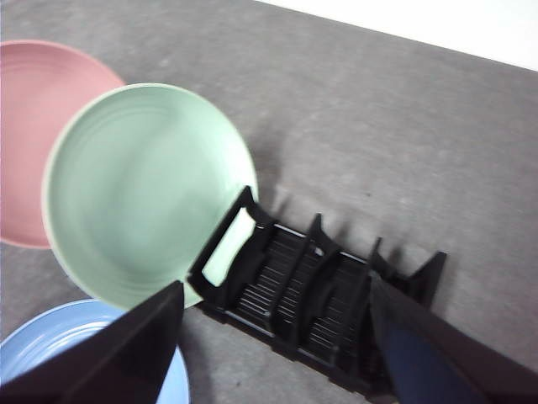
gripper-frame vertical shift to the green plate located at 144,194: Down by 5 cm
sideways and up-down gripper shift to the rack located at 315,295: Right by 4 cm, down by 14 cm
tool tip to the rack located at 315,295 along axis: 20 cm
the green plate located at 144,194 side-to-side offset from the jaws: Left by 12 cm
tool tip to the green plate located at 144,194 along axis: 22 cm
